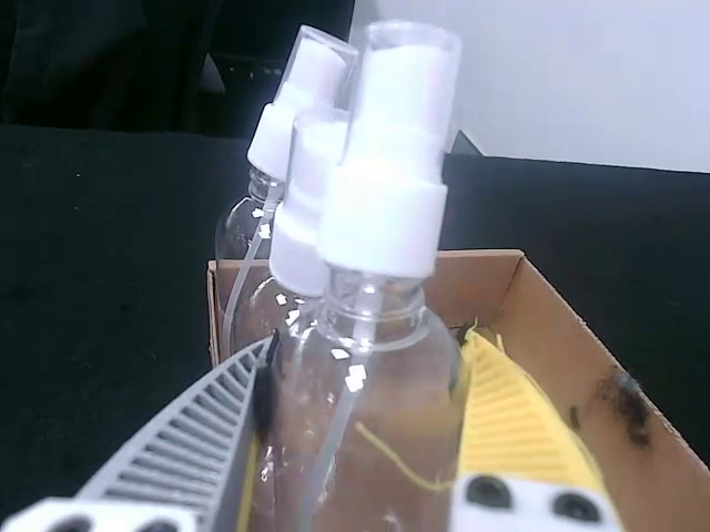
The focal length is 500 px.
depth at pixel (x=630, y=181):
18.4 inches
pixel (x=141, y=334) distance from viewpoint:
9.3 inches
estimated depth of pixel (x=131, y=153):
13.9 inches
measured depth of pixel (x=97, y=437):
7.6 inches
farther one between pixel (x=690, y=287) and pixel (x=585, y=26):
Pixel (x=585, y=26)
est. distance pixel (x=585, y=26) to pixel (x=692, y=263):
29.7 inches
